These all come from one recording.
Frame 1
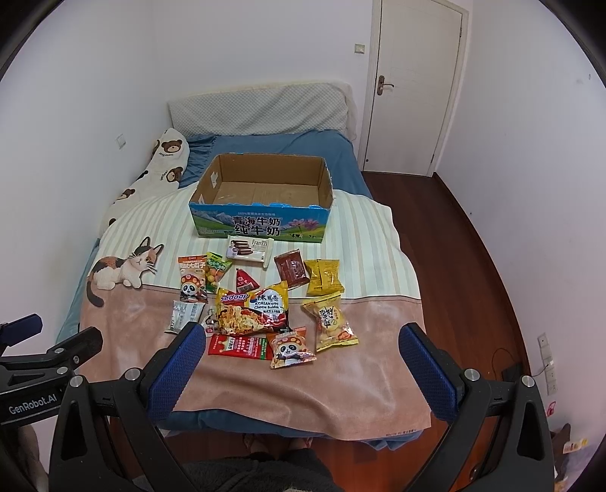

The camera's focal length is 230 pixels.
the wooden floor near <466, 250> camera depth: 5.2 ft
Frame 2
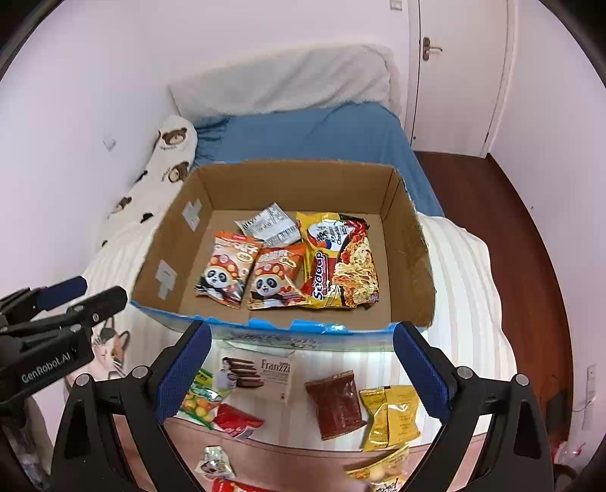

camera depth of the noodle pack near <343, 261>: 1.0 ft
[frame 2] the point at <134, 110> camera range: 3.1 ft
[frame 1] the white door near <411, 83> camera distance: 4.8 ft
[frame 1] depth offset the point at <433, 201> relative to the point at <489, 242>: 1.6 ft
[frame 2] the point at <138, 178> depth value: 3.6 ft
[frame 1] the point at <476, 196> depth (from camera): 5.2 ft
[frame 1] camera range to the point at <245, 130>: 5.7 ft
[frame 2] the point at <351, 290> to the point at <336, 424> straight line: 0.6 ft
